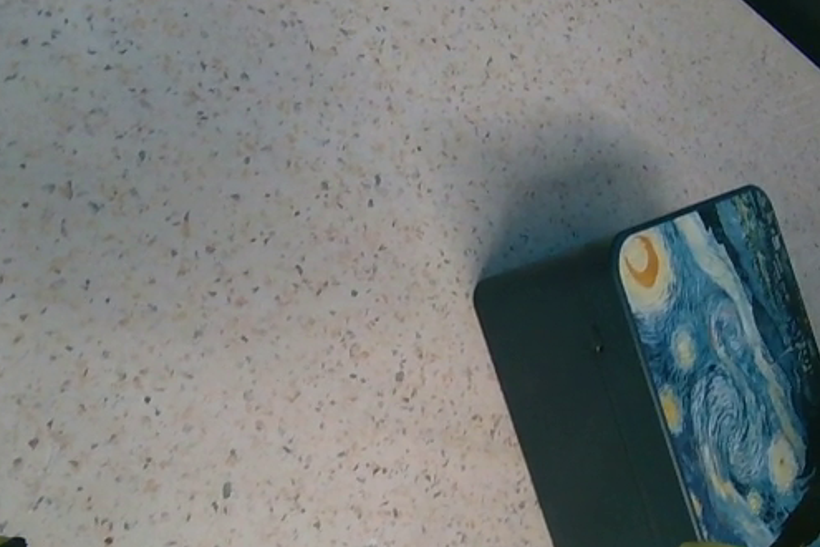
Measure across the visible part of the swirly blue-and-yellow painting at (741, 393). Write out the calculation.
Actual size: about 13.1 cm
Edge pixels: (686, 213), (782, 523)
Apparent size = sqrt((782 - 686)^2 + (523 - 213)^2) = 325 px
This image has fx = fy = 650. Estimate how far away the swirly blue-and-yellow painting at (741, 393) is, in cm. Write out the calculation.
Distance = focal length * actual size / apparent size = 650 * 13.1 / 325 = 26.2 cm
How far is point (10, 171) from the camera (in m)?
0.203
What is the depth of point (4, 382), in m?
0.193
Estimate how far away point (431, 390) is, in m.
0.273
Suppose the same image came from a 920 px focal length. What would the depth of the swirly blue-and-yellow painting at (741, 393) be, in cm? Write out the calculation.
Distance = focal length * actual size / apparent size = 920 * 13.1 / 325 = 37.1 cm
